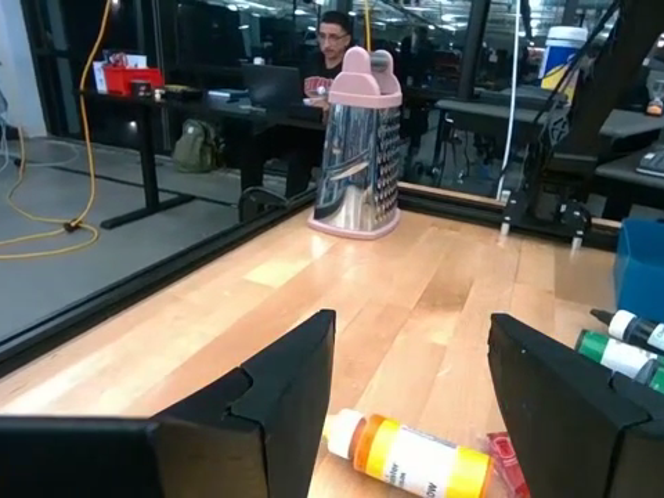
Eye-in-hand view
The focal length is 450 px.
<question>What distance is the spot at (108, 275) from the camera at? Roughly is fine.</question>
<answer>2.1 metres.</answer>
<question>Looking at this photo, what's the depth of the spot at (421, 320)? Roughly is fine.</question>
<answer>0.4 metres.</answer>
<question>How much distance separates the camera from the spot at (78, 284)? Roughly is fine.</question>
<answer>2.0 metres.</answer>
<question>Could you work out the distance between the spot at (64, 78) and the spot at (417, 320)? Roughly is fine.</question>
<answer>5.0 metres.</answer>
